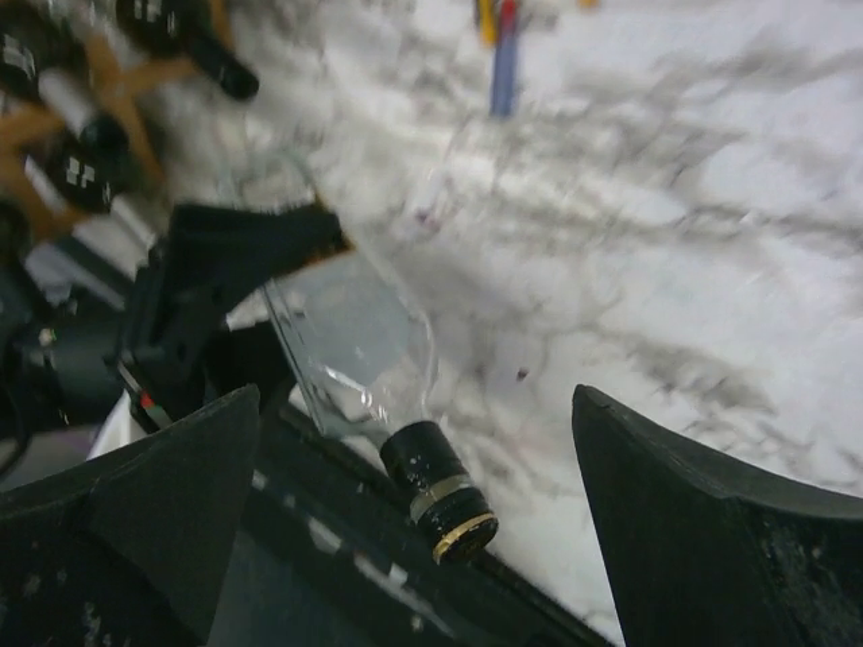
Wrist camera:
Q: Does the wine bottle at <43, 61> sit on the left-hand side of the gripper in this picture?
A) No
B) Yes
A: B
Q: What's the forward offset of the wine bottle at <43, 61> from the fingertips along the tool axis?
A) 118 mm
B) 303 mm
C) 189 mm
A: B
